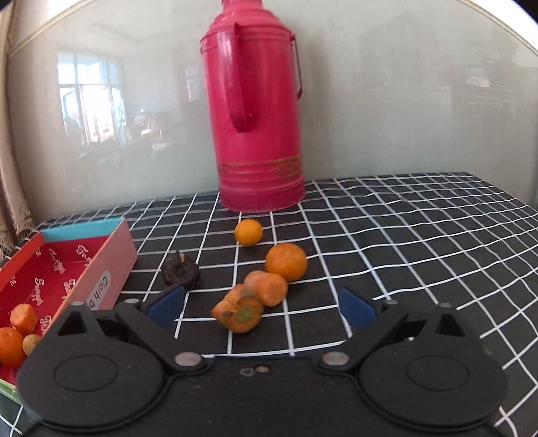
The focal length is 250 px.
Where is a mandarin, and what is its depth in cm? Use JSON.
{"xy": [286, 261], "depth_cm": 21.8}
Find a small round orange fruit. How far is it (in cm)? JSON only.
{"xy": [248, 232], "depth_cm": 28.4}
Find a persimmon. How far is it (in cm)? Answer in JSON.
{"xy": [239, 313], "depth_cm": 17.1}
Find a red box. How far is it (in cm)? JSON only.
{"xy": [111, 259], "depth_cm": 22.0}
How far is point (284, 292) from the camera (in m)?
0.208
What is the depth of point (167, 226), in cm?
36.5
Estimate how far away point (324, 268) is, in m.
0.247
